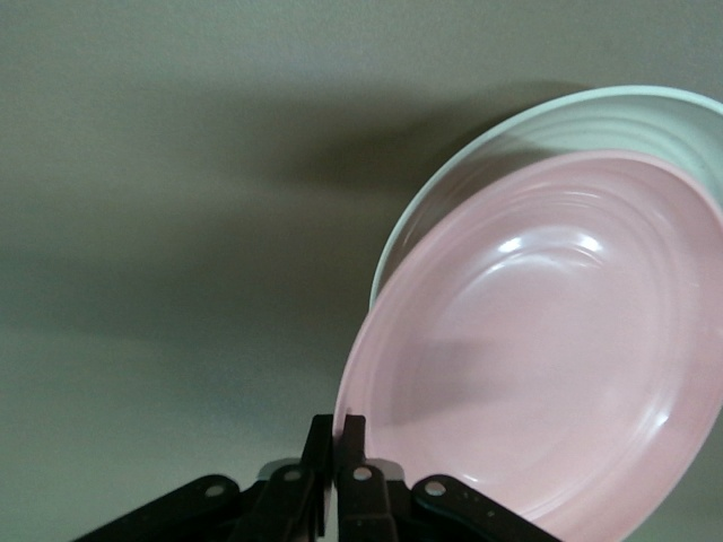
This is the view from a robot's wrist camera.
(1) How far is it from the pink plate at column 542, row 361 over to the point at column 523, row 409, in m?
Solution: 0.024
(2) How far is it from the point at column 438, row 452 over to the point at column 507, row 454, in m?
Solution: 0.034
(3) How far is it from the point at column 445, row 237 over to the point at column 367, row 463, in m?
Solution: 0.075
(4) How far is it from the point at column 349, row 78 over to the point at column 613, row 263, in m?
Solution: 0.128
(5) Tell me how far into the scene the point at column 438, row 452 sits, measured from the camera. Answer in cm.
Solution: 18.8
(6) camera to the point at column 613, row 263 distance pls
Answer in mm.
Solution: 170
